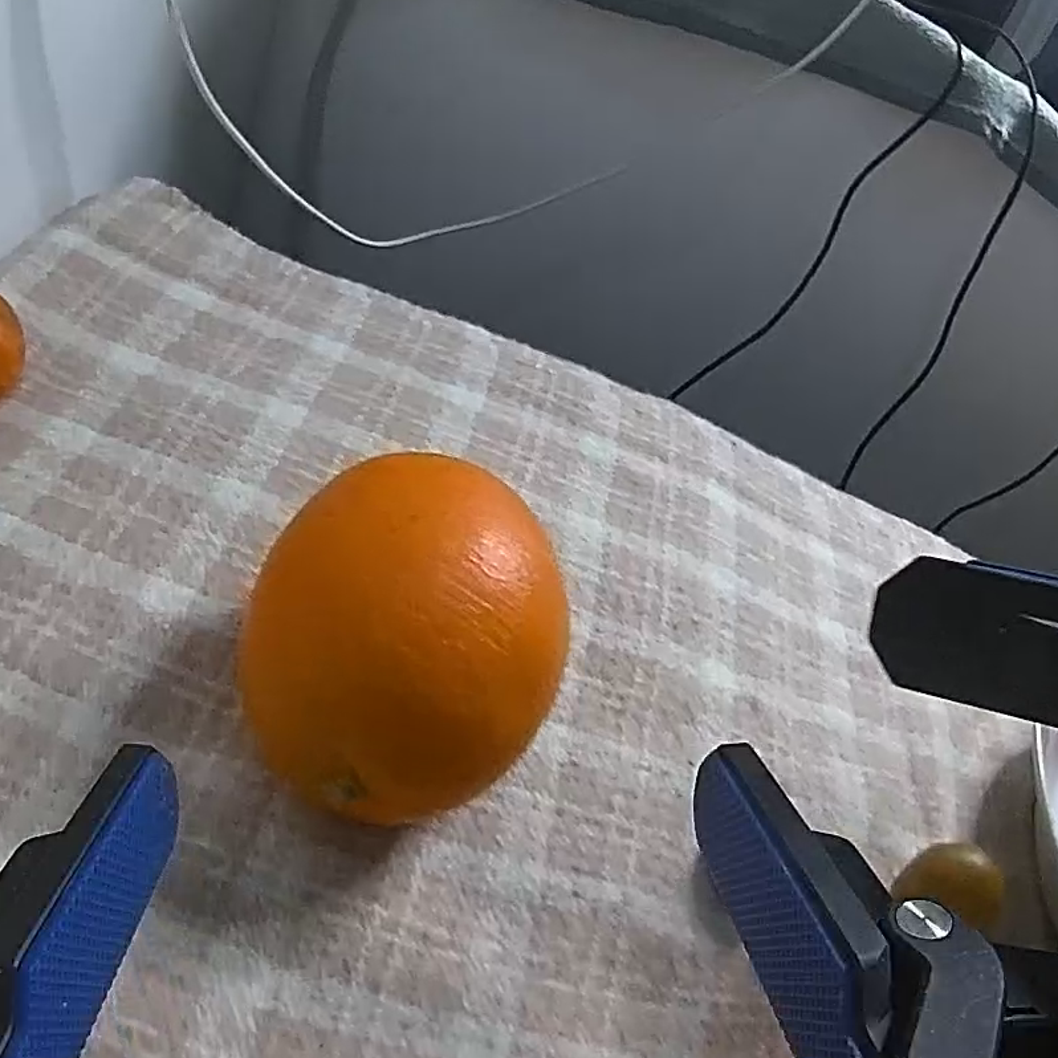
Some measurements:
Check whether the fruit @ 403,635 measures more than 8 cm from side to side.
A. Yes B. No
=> B
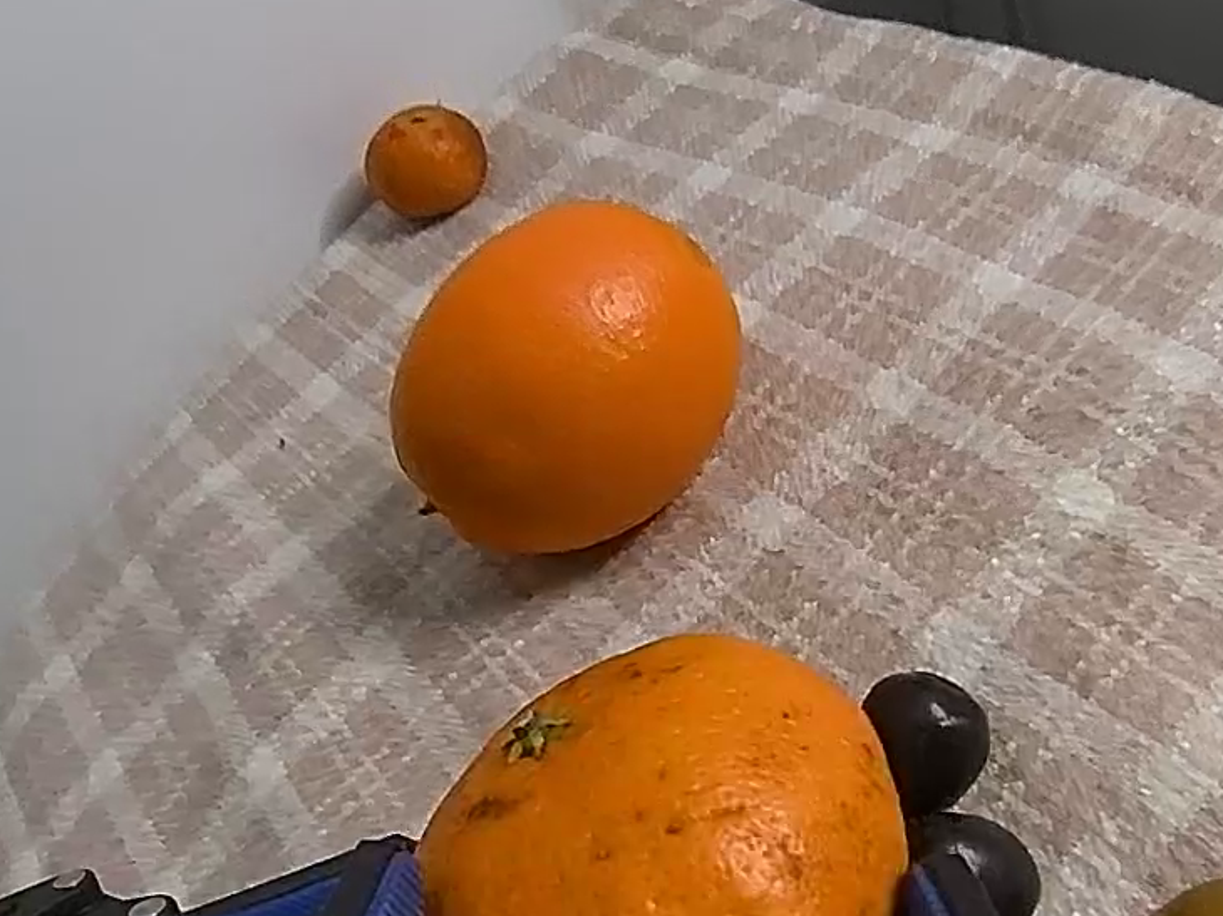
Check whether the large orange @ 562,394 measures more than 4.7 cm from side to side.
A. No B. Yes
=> B
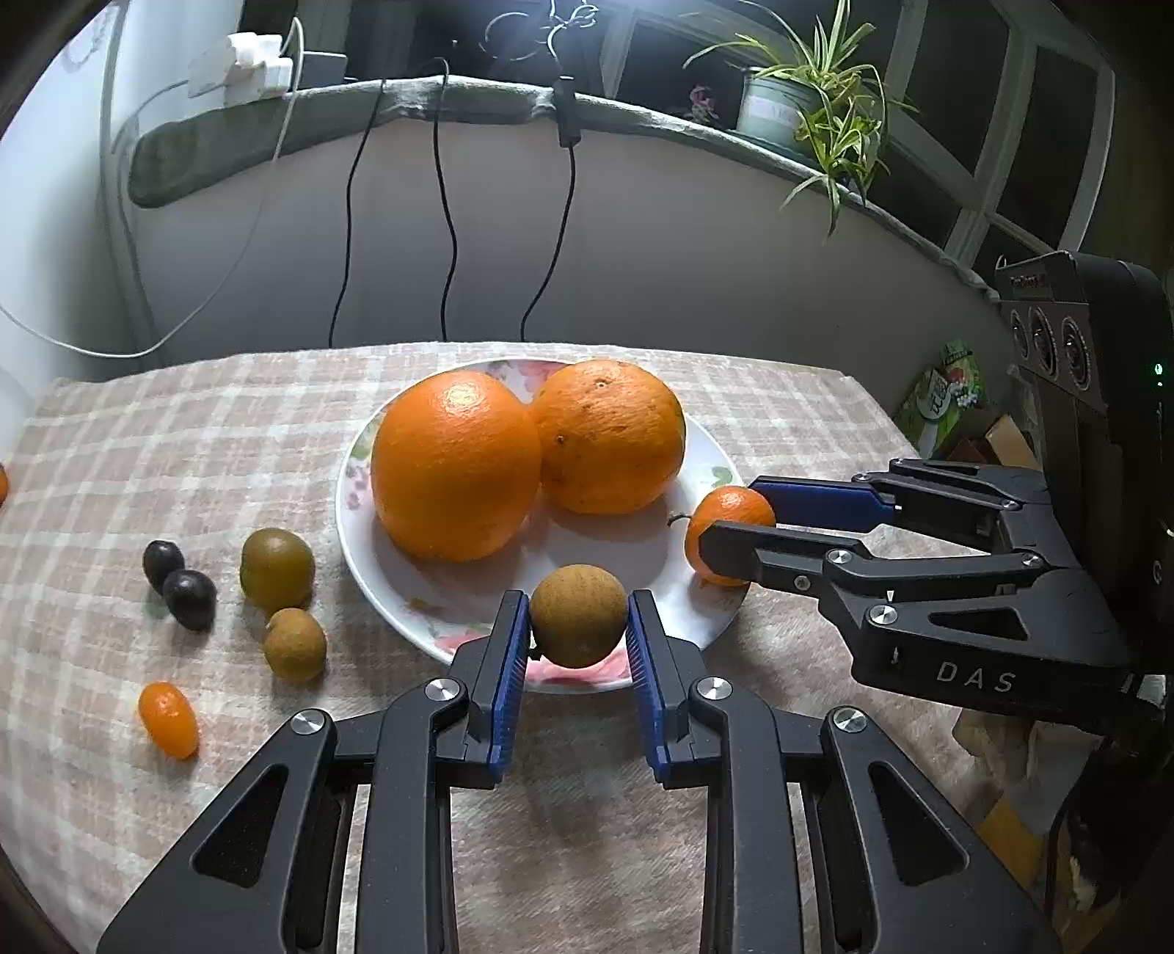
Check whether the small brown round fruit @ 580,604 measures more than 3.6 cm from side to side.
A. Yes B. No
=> B
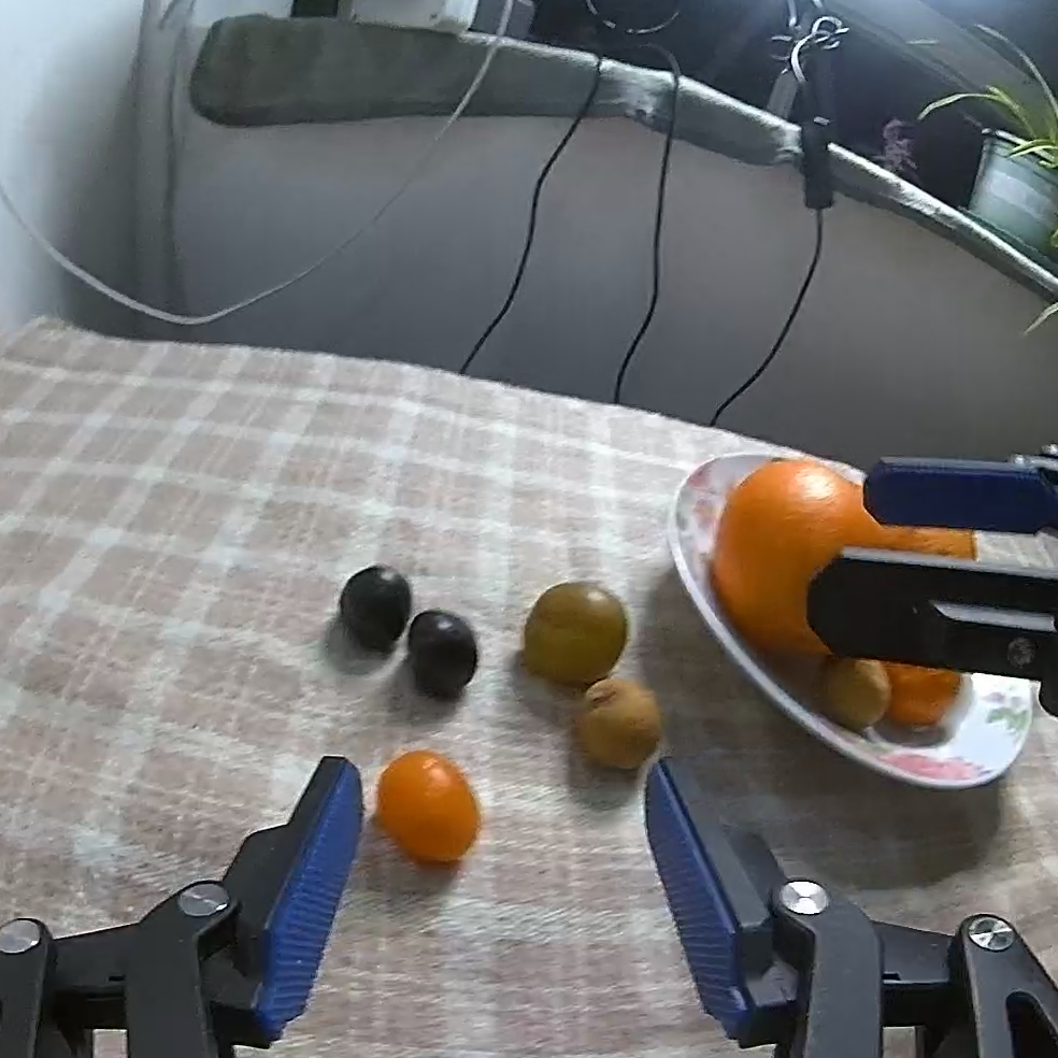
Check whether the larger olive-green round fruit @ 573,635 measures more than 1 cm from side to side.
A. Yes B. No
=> A
